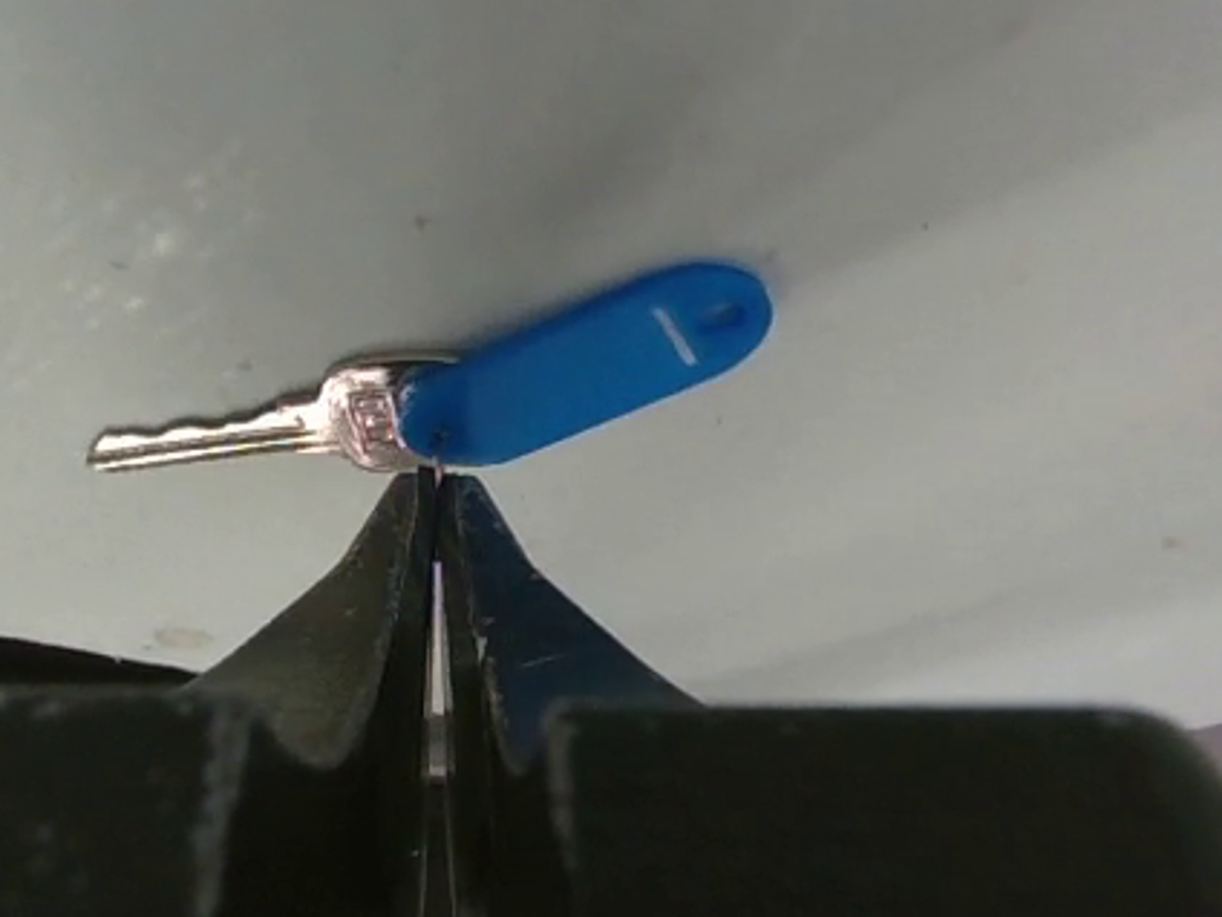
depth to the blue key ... 137 millimetres
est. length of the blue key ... 49 millimetres
